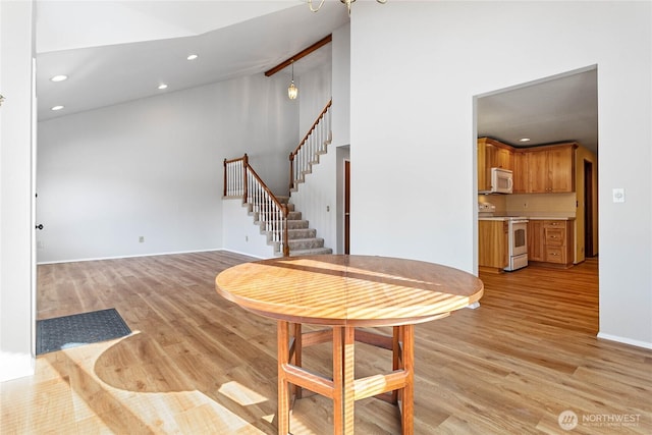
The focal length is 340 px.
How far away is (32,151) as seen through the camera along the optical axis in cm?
206

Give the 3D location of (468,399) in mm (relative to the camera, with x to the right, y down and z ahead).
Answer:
(716, 919, 1697)

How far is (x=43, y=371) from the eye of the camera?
2.03 meters

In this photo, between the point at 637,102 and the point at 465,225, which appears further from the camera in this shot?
the point at 465,225

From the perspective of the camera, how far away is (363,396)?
1.23 metres

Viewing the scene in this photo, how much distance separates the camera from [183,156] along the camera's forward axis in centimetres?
724

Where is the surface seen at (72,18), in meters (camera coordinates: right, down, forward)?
(-2.25, -1.76, 2.99)

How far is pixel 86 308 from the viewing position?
333cm

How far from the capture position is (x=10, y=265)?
6.32ft

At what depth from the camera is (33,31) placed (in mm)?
2098

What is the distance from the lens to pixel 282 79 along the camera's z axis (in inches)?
339

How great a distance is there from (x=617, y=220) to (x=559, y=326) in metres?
0.95

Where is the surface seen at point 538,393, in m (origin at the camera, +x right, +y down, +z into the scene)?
(1.10, 0.91, 1.75)

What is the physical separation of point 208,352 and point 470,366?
5.57ft

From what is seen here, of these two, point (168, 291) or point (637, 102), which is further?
point (168, 291)

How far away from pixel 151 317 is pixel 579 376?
10.6ft

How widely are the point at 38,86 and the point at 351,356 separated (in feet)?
15.9

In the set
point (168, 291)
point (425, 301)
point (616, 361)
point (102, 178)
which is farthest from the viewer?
point (102, 178)

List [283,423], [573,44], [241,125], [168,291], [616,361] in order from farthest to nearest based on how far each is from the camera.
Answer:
[241,125], [168,291], [573,44], [616,361], [283,423]

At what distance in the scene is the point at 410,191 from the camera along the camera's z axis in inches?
148

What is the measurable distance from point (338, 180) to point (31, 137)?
4.57m

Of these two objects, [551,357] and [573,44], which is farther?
[573,44]

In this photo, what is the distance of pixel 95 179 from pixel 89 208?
535 millimetres
